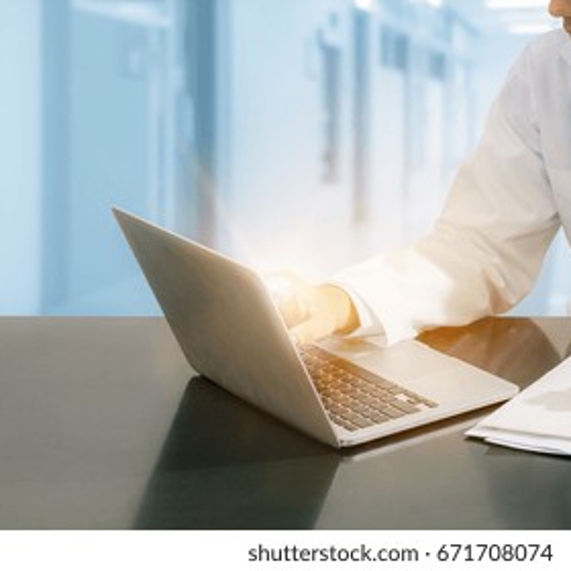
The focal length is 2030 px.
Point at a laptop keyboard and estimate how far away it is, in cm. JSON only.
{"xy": [357, 392], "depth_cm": 209.3}
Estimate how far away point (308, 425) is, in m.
1.970
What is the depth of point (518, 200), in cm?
270.5
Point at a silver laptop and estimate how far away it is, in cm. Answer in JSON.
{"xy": [288, 372], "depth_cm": 193.9}
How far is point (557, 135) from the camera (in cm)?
265.2
